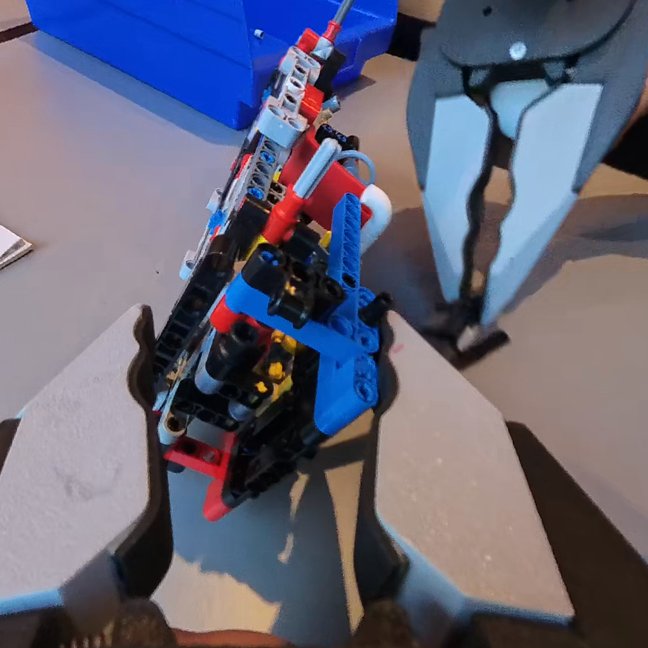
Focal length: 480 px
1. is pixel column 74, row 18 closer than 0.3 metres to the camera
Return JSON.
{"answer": false}
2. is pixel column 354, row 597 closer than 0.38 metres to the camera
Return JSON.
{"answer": true}
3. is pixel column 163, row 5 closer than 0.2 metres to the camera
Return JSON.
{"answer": false}
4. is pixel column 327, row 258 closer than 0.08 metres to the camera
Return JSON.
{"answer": false}
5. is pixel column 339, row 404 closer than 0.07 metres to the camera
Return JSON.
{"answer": false}
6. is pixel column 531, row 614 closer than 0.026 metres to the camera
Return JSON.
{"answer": false}
